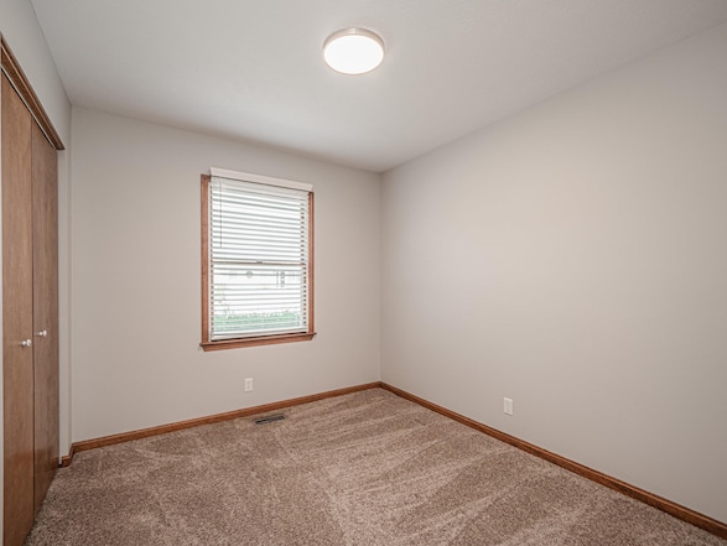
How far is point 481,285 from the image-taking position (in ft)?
10.4

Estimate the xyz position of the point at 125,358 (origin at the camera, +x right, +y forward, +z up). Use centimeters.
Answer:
(-193, 287, -69)

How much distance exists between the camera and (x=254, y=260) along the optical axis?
3.52m

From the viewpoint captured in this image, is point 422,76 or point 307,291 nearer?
point 422,76

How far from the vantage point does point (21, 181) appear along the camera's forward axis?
168 centimetres

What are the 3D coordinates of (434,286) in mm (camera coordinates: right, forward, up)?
(703, 3649, -138)

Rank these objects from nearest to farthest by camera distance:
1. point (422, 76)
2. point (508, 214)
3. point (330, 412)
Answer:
point (422, 76), point (508, 214), point (330, 412)

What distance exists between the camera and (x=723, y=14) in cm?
188

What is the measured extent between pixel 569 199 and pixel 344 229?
2.26 m

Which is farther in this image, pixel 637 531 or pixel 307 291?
pixel 307 291

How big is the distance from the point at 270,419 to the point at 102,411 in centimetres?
134

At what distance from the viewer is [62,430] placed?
8.04 feet

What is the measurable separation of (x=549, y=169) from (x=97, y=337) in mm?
3650

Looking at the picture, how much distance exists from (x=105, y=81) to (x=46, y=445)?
2311mm

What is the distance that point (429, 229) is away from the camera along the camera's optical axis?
372 centimetres

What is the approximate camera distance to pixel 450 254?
11.4 ft

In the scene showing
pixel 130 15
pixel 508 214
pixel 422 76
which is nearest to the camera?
pixel 130 15

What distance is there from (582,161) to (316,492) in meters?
2.76

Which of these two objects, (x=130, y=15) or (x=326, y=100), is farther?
(x=326, y=100)

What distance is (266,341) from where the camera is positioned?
3.56 m

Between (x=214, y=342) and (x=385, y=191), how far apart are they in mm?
2527

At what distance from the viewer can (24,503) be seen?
5.50ft

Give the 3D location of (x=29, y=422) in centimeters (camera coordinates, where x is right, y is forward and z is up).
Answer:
(-166, 174, -74)
